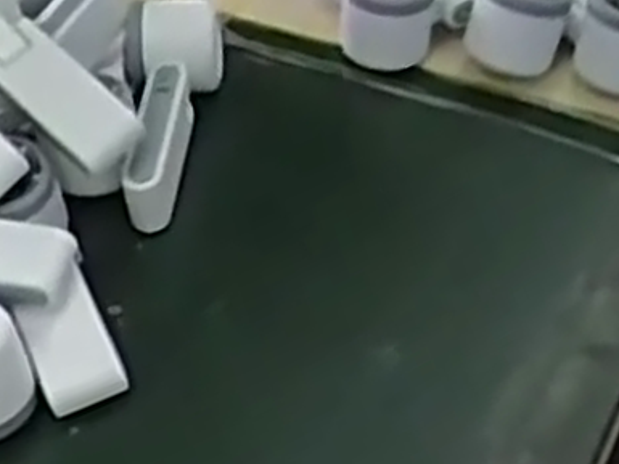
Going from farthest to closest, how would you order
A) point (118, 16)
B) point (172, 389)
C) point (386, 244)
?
point (118, 16), point (386, 244), point (172, 389)

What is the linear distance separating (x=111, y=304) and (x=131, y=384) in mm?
65

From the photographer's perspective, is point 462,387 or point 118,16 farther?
point 118,16

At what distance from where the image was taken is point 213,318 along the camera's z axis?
2.017ft

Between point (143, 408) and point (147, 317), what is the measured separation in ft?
0.20

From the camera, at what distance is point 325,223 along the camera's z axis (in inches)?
27.80

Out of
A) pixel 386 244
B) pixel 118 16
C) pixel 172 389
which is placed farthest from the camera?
pixel 118 16

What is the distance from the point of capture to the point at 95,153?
62.5cm

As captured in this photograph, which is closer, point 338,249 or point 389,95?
point 338,249

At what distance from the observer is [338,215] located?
0.71 m

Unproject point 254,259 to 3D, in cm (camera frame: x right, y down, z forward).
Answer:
(-3.1, 1.6, 66.7)

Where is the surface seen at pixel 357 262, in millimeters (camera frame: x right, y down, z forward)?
(26, 17, 642)

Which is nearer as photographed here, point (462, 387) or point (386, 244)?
point (462, 387)

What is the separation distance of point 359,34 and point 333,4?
0.208ft

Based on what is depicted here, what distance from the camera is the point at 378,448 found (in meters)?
0.56

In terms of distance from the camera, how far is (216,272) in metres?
0.66

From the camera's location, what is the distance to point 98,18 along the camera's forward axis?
71.0 cm

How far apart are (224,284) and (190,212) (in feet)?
0.28

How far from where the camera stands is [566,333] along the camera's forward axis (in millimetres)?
609

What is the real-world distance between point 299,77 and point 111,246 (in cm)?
20.8

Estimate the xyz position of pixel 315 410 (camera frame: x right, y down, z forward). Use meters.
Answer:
(0.003, 0.087, 0.570)

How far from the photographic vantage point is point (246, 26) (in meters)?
0.81

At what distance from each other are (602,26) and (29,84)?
13.18 inches
